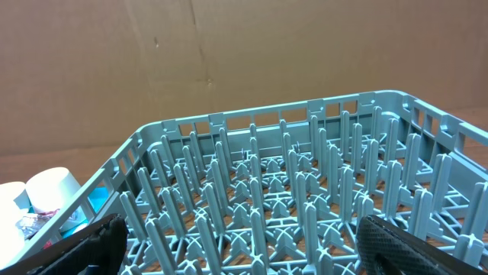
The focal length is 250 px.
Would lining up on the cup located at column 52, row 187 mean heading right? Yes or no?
no
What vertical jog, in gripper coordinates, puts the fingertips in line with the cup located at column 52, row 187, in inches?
6 down
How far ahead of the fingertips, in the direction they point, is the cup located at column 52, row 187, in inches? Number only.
9
